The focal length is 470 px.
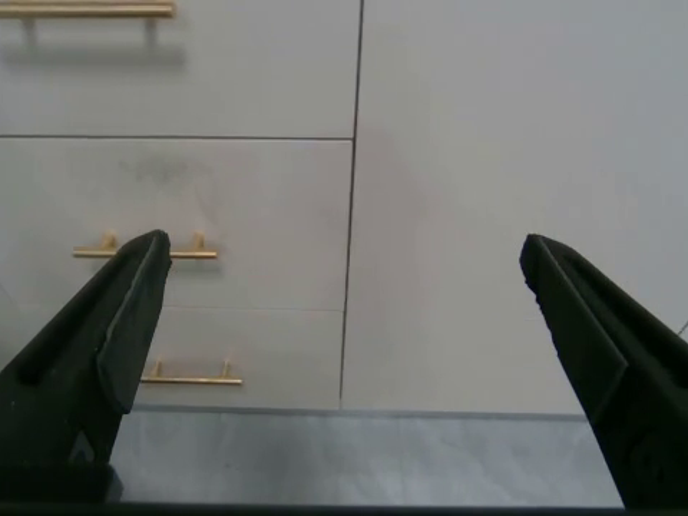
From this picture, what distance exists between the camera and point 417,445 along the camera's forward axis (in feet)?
2.46

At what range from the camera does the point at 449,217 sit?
46.0cm

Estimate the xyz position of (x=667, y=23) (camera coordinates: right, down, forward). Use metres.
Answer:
(0.225, -0.164, 0.339)

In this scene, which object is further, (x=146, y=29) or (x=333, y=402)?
(x=333, y=402)

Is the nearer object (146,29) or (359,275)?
(146,29)

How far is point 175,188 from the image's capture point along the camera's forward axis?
428 mm

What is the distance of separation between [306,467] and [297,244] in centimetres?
42.0

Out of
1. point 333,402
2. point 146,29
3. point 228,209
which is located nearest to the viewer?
point 146,29

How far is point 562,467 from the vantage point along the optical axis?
2.409 ft

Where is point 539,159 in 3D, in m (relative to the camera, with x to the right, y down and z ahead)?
(0.170, -0.086, 0.418)

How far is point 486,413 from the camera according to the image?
0.78 meters

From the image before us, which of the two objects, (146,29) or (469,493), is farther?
(469,493)

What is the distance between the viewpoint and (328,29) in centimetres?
33.7

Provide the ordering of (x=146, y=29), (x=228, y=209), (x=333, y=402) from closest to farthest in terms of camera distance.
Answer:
(x=146, y=29), (x=228, y=209), (x=333, y=402)

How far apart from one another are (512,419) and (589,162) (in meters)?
0.51

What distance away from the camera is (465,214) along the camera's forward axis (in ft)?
1.50

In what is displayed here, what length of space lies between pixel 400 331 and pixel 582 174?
0.27m

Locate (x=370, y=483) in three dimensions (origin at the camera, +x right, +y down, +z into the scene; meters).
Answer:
(0.039, 0.342, 0.710)

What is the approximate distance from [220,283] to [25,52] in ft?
0.90

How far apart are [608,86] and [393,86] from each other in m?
0.17

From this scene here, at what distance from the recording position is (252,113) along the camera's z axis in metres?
0.38

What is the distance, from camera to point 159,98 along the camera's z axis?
369 mm

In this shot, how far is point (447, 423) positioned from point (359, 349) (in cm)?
28.3
